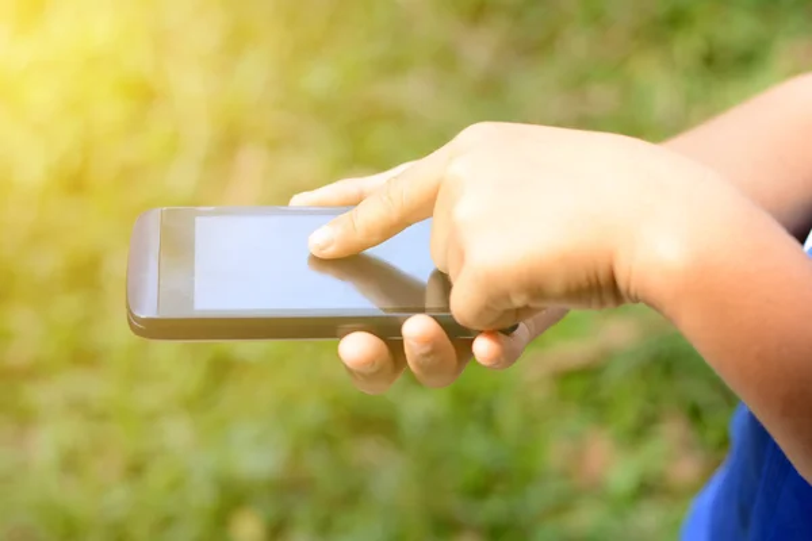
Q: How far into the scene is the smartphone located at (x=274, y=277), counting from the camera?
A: Approximately 43.8 cm.
